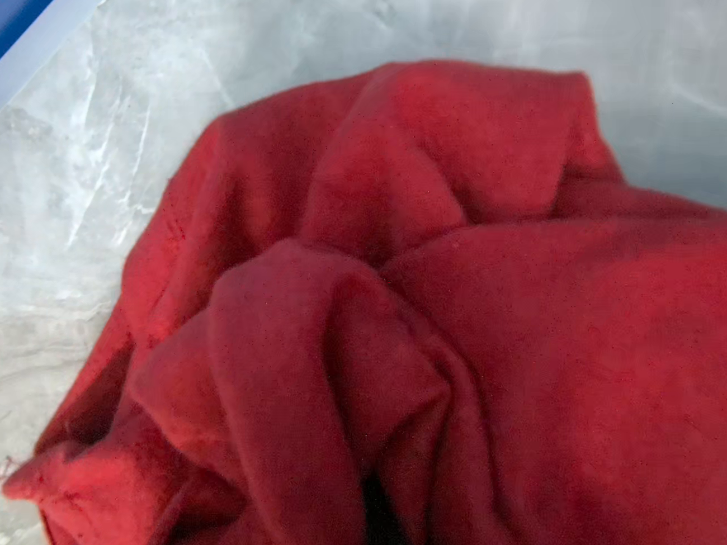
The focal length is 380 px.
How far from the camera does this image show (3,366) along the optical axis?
158 millimetres

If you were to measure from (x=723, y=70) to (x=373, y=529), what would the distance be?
13.3 centimetres

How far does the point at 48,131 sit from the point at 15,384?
0.10 meters

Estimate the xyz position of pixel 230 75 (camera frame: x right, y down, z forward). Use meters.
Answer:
(-0.047, -0.065, 0.127)

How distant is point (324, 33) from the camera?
120 mm

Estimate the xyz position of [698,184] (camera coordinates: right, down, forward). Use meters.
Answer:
(0.089, -0.022, 0.102)

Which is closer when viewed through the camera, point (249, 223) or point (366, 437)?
point (366, 437)

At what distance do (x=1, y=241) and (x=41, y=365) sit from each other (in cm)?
5.3

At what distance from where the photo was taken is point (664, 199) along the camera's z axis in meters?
0.09

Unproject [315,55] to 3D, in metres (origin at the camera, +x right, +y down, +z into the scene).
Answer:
(-0.016, -0.068, 0.121)

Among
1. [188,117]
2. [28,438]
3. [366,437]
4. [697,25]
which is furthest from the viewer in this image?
[28,438]

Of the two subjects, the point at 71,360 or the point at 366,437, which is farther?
the point at 71,360

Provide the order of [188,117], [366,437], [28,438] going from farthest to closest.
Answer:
[28,438], [188,117], [366,437]

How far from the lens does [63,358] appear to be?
0.15 m

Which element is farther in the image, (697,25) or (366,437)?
(697,25)

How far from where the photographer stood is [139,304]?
0.370 feet

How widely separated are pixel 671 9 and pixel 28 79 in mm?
227

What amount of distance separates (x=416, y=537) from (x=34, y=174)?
184 millimetres

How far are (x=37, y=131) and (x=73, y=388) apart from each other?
0.332ft

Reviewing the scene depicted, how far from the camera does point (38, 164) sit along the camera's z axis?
0.15m

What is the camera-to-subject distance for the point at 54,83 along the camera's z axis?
0.470 ft

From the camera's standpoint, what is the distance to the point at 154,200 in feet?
0.45

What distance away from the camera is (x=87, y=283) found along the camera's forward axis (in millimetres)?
146
